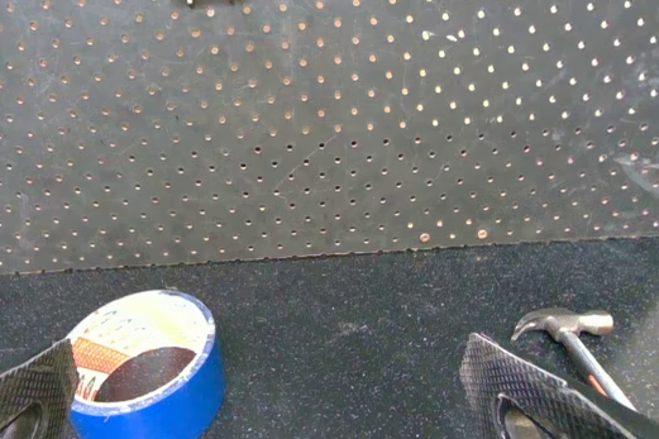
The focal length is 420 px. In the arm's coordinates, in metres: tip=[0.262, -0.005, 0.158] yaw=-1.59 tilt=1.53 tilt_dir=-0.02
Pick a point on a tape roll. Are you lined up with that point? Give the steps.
Tape roll: at (129, 367)
Where the gripper would land if lowered straight down: below the picture
Error right in the picture ≈ -0.105 m
Error up in the picture ≈ 0.114 m
Picture right, in the arm's axes = (cos(yaw), sin(yaw)) = (cos(-1.59), sin(-1.59)) = (-0.019, -1.000)
Picture up, in the arm's axes = (-sin(yaw), cos(yaw)) = (1.000, -0.019)
Move = error right × picture right + error up × picture up = -0.105 × (-0.019, -1.000) + 0.114 × (1.000, -0.019) = (0.116, 0.103) m
Goal = tip + move = (0.262, -0.005) + (0.116, 0.103) = (0.378, 0.098) m
Length of the move = √(0.116² + 0.103²) = 0.155 m
Lined up (within 0.02 m)? 0.155 ≥ 0.02, so no
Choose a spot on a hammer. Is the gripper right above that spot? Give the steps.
Hammer: at (557, 320)
Where the gripper would land if lowered straight down: below the picture
Error right in the picture ≈ 0.178 m
Error up in the picture ≈ 0.130 m
Picture right, in the arm's axes = (cos(yaw), sin(yaw)) = (cos(-1.59), sin(-1.59)) = (-0.019, -1.000)
Picture up, in the arm's axes = (-sin(yaw), cos(yaw)) = (1.000, -0.019)
Move = error right × picture right + error up × picture up = 0.178 × (-0.019, -1.000) + 0.130 × (1.000, -0.019) = (0.127, -0.180) m
Goal = tip + move = (0.262, -0.005) + (0.127, -0.180) = (0.389, -0.185) m
Length of the move = √(0.127² + (-0.180)²) = 0.220 m
Lined up (within 0.02 m)? 0.220 ≥ 0.02, so no
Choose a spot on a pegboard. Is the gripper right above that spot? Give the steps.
Pegboard: at (118, 128)
Where the gripper would land if lowered straight down: below the picture
Error right in the picture ≈ -0.127 m
Error up in the picture ≈ 0.245 m
Picture right, in the arm's axes = (cos(yaw), sin(yaw)) = (cos(-1.59), sin(-1.59)) = (-0.019, -1.000)
Picture up, in the arm's axes = (-sin(yaw), cos(yaw)) = (1.000, -0.019)
Move = error right × picture right + error up × picture up = -0.127 × (-0.019, -1.000) + 0.245 × (1.000, -0.019) = (0.247, 0.122) m
Goal = tip + move = (0.262, -0.005) + (0.247, 0.122) = (0.509, 0.117) m
Length of the move = √(0.247² + 0.122²) = 0.275 m
Lined up (within 0.02 m)? 0.275 ≥ 0.02, so no
